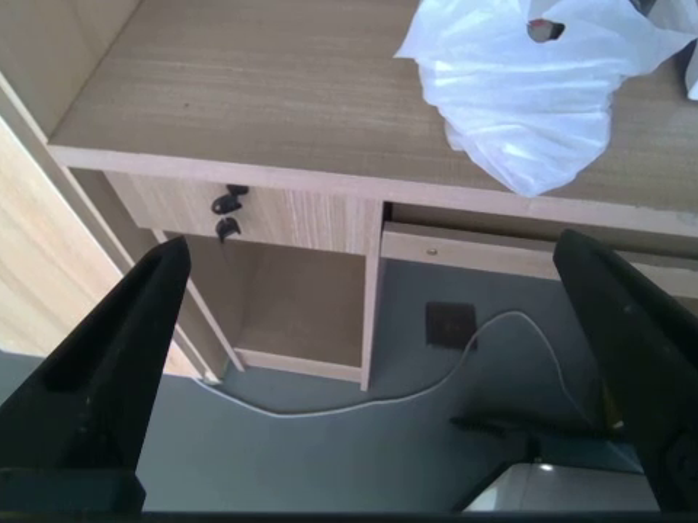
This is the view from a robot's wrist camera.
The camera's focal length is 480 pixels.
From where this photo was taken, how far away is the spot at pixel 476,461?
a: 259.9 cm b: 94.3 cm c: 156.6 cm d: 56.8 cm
b

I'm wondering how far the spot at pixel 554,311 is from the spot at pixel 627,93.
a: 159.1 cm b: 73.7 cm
b

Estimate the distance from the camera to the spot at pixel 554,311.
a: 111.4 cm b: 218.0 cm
a

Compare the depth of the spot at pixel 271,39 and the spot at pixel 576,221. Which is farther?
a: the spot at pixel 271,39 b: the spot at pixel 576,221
a

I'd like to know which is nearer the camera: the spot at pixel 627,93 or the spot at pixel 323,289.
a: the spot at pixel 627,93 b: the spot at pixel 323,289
a

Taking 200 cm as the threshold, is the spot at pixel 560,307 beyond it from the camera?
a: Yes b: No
b

